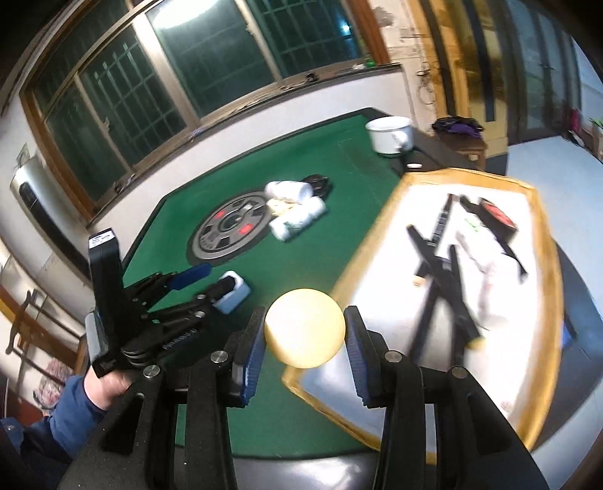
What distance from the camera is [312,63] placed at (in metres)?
1.162

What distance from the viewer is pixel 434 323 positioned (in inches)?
6.76

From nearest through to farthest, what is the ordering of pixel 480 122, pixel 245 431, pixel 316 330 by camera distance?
1. pixel 316 330
2. pixel 245 431
3. pixel 480 122

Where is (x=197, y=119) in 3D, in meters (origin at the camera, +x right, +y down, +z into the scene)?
(-0.702, -0.908, 1.240)

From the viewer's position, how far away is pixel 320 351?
0.100 metres

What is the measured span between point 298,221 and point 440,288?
0.695 feet

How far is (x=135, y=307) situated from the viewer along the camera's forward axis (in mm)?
178

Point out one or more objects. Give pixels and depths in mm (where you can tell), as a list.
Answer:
- yellow ball (304,332): 104 mm
- yellow-rimmed box (533,241)

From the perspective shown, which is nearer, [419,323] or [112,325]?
[112,325]

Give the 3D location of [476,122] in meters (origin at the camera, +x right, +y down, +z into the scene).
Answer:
(0.924, -0.701, 0.811)

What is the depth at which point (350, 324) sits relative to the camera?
0.102 meters

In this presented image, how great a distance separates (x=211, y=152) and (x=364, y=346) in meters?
1.536

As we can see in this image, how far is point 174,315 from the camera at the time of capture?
0.185 metres

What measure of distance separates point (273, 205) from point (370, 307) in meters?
0.253

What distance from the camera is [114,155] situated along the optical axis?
3.960ft

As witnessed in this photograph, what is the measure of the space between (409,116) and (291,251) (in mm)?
1555

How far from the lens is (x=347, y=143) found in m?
0.521

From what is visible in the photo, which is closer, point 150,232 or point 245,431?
point 245,431
